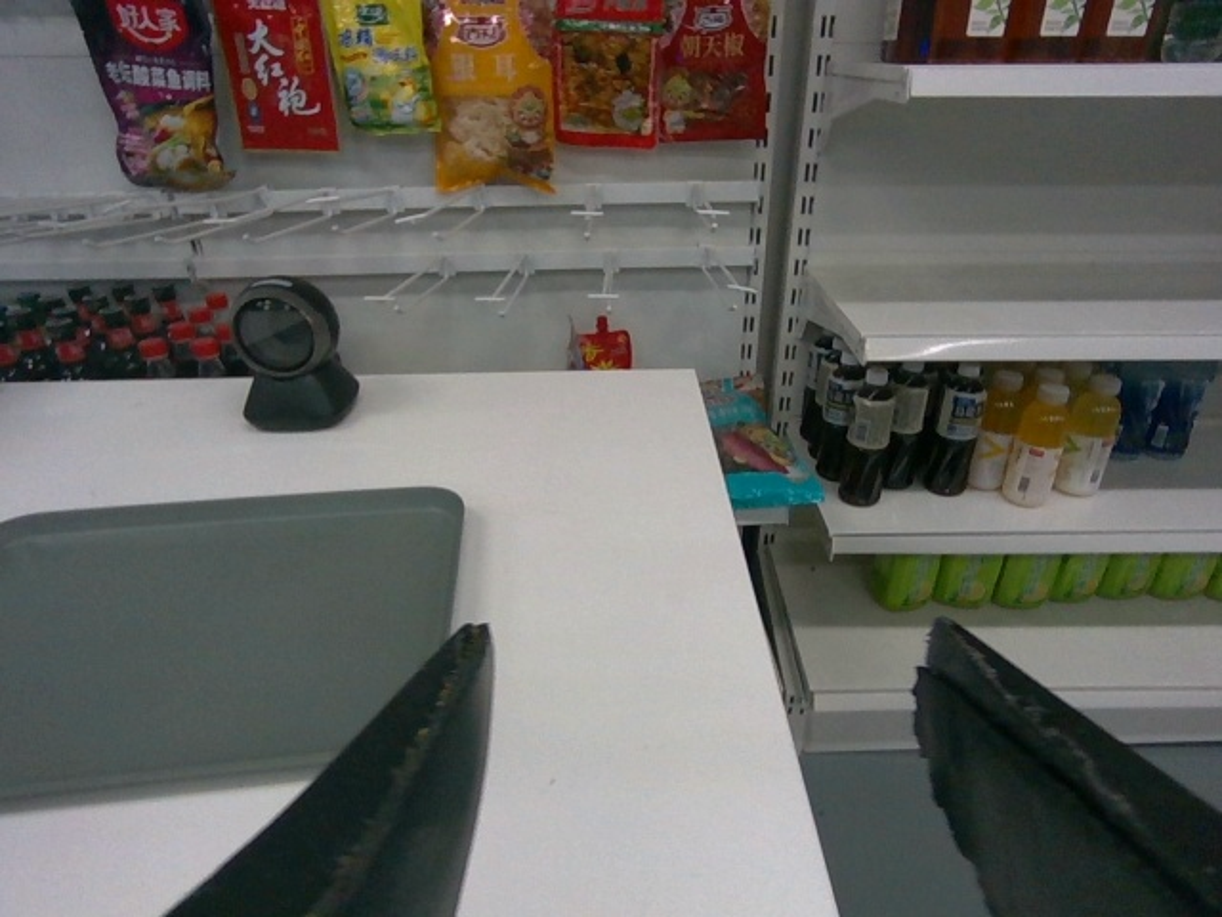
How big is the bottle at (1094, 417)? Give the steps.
Physical span ≈ 18.2 cm
Edge pixels: (1077, 496), (1104, 375)
Apparent span = √((1104 − 1077)² + (496 − 375)²) = 124 px
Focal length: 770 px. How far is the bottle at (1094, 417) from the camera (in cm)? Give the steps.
Distance = focal length × physical span ÷ apparent span = 770 × 18.2 ÷ 124 = 113.0 cm
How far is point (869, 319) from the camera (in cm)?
98.3
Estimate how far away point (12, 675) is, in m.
0.440
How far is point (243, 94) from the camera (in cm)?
104.2
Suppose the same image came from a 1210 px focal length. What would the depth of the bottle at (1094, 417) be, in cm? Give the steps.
Distance = focal length × physical span ÷ apparent span = 1210 × 18.2 ÷ 124 = 177.6 cm
